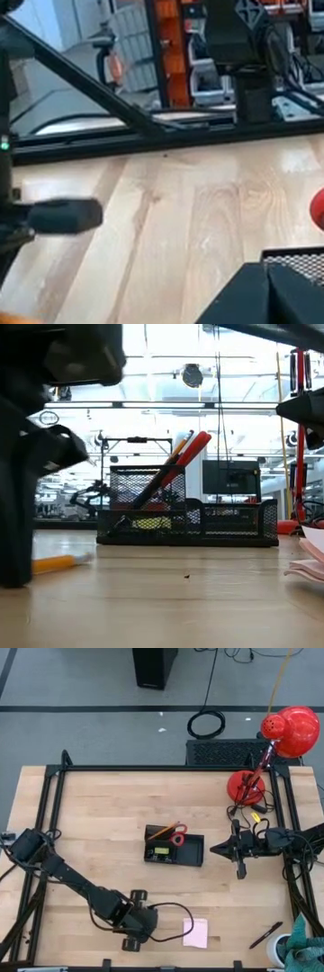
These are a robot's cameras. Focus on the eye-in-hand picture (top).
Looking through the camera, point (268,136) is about 668 mm away.
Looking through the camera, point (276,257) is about 340 mm away.
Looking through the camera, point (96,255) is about 456 mm away.
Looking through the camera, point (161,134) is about 693 mm away.
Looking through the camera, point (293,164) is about 574 mm away.
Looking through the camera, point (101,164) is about 677 mm away.
